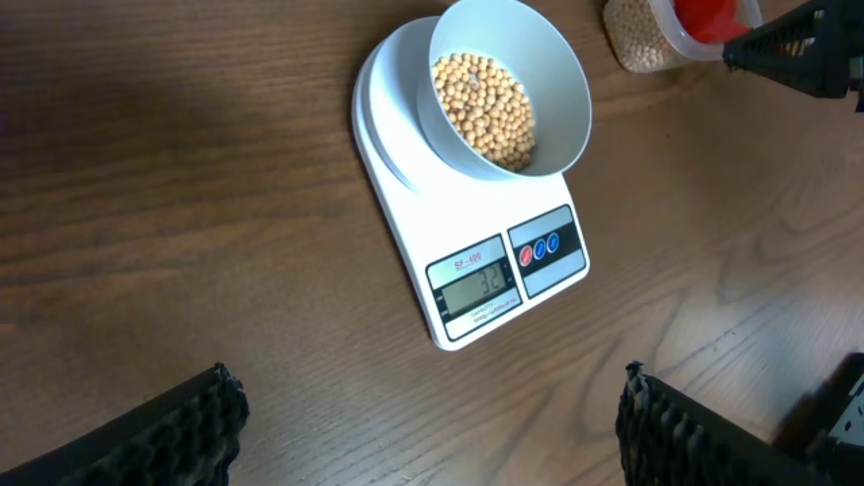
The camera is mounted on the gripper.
Input: To reach the bowl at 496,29, how far do I go left or right, up or down, forward or back? Answer in cm. Leave out the unit. Count right and down and forward as positive.
Output: 4.1, -7.2, 25.6
Input: Which is closer, the button at 554,240 or the scale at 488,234, to the gripper fingertips?
Output: scale
Input: find the forward offset of the display from the fingertips along the gripper's pointing direction
Answer in cm. Leave out the unit.
Output: 19.4
Input: Where does the display sit laterally compared with the fingertips? Answer in cm. Leave out the unit. Count right as positive.
Output: 3.2
